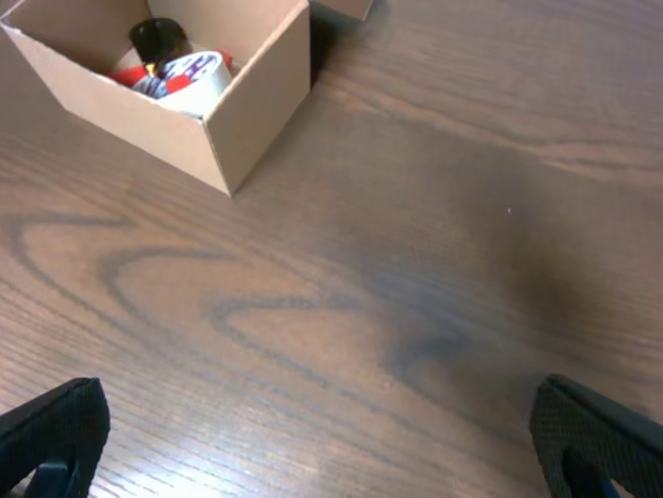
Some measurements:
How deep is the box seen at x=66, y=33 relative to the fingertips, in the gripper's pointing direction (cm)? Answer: 34.2cm forward.
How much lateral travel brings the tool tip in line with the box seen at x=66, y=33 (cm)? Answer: It's 21.3cm to the left.
